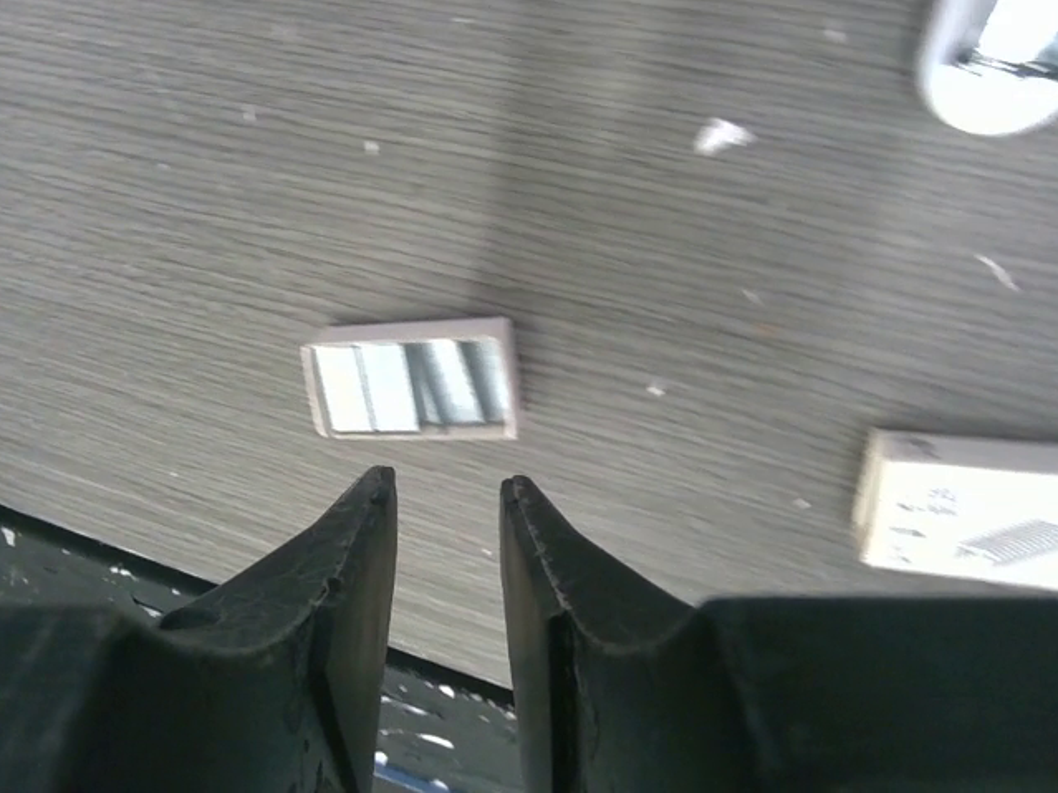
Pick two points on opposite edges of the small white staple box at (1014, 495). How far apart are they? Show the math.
True size ≈ 3.3 cm
Endpoints: (1003, 583), (1021, 442)
Apparent size = √((1021 - 1003)² + (583 - 442)²) = 142 px
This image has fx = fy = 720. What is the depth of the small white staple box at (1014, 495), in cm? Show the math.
Depth = focal length × true size / apparent size = 720 × 3.3 / 142 = 16.7 cm
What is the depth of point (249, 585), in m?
0.087
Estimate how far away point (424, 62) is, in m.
0.165
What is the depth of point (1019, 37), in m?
0.124
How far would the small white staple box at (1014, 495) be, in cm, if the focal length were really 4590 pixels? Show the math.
Depth = focal length × true size / apparent size = 4590 × 3.3 / 142 = 106.7 cm
